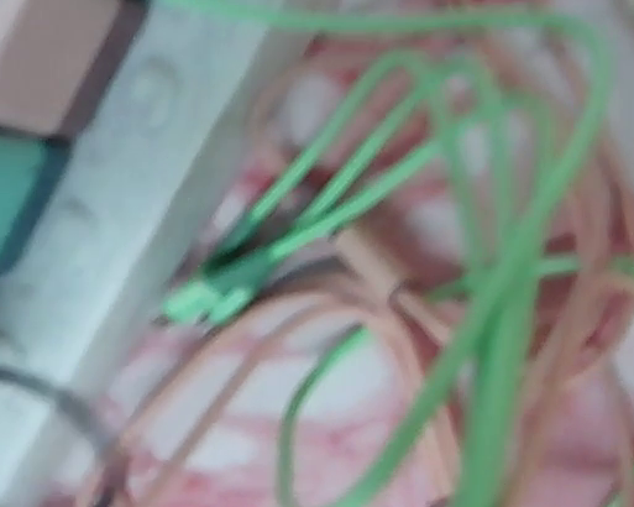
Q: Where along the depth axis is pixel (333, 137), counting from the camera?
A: Approximately 21.5 cm
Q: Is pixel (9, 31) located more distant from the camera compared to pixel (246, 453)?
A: No
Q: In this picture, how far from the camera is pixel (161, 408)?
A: Approximately 22.9 cm
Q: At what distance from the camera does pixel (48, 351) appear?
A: Approximately 20.5 cm
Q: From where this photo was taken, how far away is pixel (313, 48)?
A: Approximately 21.7 cm
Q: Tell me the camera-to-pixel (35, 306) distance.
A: Approximately 20.6 cm
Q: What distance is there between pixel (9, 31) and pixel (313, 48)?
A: Approximately 8.5 cm
